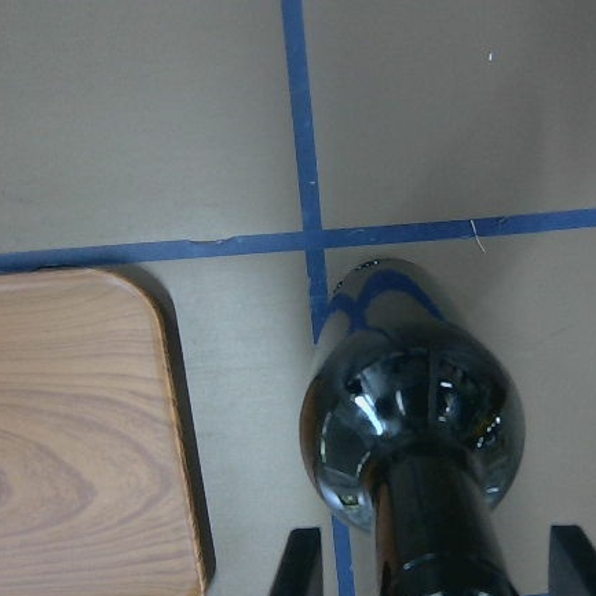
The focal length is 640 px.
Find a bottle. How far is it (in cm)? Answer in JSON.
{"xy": [413, 430], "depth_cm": 17.7}
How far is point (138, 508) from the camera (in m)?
0.369
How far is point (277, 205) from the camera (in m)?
0.329
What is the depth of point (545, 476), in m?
0.381
